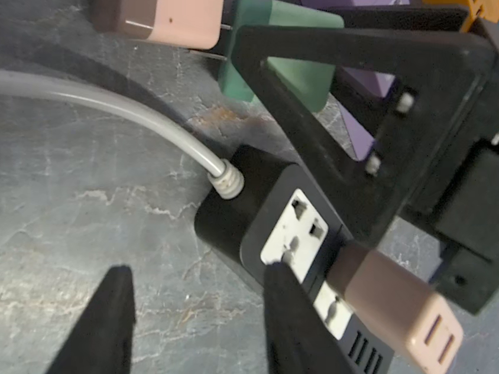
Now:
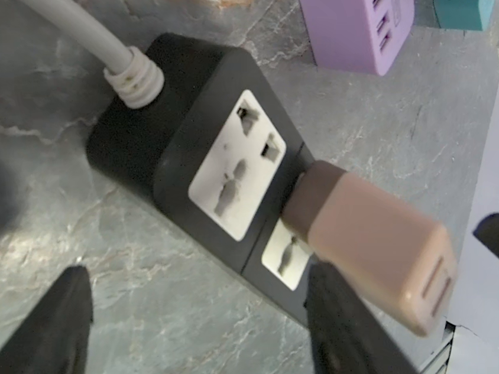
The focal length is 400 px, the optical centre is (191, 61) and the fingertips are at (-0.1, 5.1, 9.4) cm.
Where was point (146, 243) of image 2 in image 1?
[229, 291]
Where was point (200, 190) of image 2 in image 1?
[268, 255]
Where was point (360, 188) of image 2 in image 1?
[381, 261]
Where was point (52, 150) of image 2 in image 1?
[175, 223]
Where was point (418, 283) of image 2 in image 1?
[421, 332]
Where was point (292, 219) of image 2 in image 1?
[334, 281]
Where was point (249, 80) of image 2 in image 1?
[300, 182]
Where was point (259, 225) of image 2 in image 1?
[310, 283]
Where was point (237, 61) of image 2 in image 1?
[293, 170]
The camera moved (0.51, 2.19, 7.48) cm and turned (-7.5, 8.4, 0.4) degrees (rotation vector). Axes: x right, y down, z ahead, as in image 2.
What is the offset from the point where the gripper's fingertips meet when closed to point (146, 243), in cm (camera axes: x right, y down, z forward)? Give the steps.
Match in image 1: (229, 291)
Lens distortion: small
Corrected for the turn = (229, 291) rotated by (7.5, -8.4, -0.4) degrees = (171, 225)
Parallax in x = 171 − 146 = 25 px
Pixels from centre = 171 − 191 = -20 px
Depth = (focal length × move right − pixels from centre × move ahead) ÷ parallax = (400 × 0.51 − (-20) × 7.48) ÷ 25 = (204 − (-149.6)) ÷ 25 = 353.6 ÷ 25 = 14.1 cm
Right of the camera ≈ -1.6 cm
Down from the camera ≈ 6.1 cm
From the fingertips = (right, down, depth) − fingertips = (-1.6, 6.1, 14.1) − (-0.1, 5.1, 9.4) = (-1.5, 1.0, 4.7) cm
Between the fingers? no
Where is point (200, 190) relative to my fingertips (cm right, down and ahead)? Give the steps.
Match in image 1: (268, 255)
Lens distortion: small
Corrected for the turn = (268, 255) rotated by (7.5, -8.4, -0.4) degrees = (207, 191)
Parallax in x = 207 − 200 = 7 px, too small to triangulate
Depth ≈ 10.9 cm
Right of the camera ≈ 0.3 cm
Down from the camera ≈ 3.3 cm
From the fingertips = (right, down, depth) − fingertips = (0.3, 3.3, 10.9) − (-0.1, 5.1, 9.4) = (0.4, -1.8, 1.5) cm
Between the fingers? no
